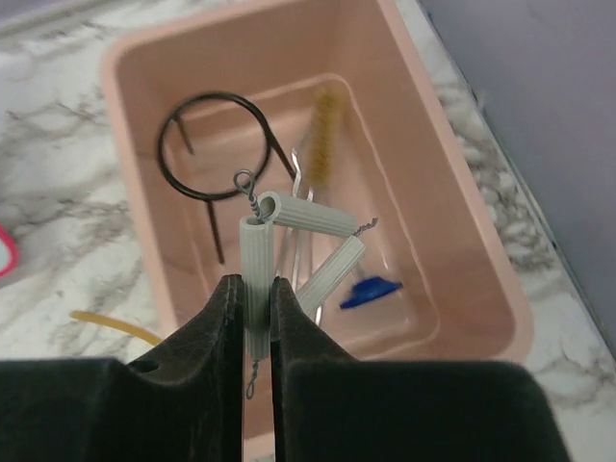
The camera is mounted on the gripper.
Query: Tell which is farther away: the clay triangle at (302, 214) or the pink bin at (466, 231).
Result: The pink bin
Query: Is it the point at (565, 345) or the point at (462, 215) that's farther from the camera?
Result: The point at (565, 345)
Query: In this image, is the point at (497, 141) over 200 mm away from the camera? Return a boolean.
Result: True
